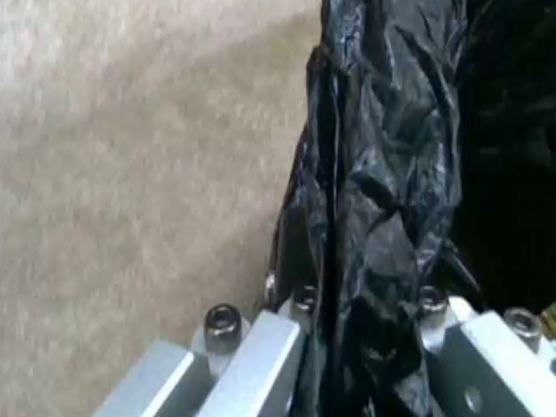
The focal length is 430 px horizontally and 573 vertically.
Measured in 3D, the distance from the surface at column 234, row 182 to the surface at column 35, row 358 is 17.4 cm.
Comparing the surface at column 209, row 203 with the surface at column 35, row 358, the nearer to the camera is the surface at column 35, row 358.
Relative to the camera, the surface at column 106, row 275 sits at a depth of 32.5 cm.
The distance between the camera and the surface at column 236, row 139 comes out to 38.9 cm.
